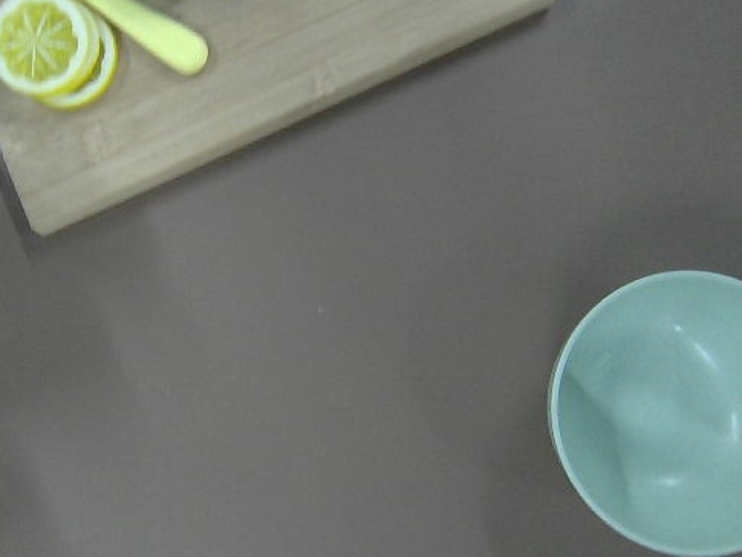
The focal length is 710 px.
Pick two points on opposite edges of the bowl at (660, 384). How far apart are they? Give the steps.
True span ≈ 13.9 cm
Opposite edges: (659, 274), (659, 551)
Span in pixels = 551 − 274 = 277 px
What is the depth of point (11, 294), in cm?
42.2
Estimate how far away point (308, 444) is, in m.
0.407
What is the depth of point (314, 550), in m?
0.403
